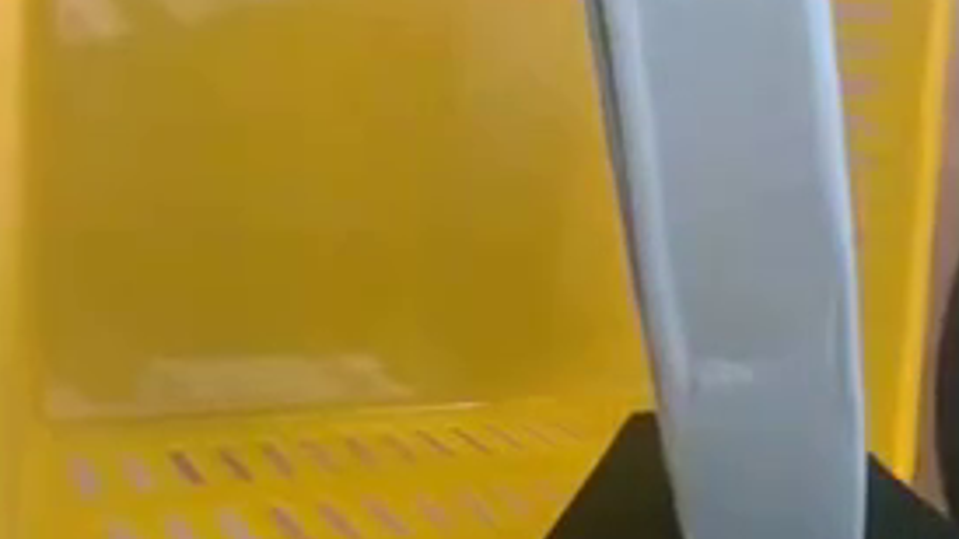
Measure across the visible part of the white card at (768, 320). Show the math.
Physical size ≈ 1.3 cm
Edges: (645, 334), (857, 311)
Size in the image = √((857 − 645)² + (334 − 311)²) = 213 px
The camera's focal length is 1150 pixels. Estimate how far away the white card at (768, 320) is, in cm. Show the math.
Depth = focal length × physical size / size in the image = 1150 × 1.3 / 213 = 7.0 cm
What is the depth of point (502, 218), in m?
0.22
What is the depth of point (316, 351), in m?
0.20
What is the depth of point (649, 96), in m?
0.07
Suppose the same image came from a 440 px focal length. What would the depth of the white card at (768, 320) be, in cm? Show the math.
Depth = focal length × physical size / size in the image = 440 × 1.3 / 213 = 2.7 cm
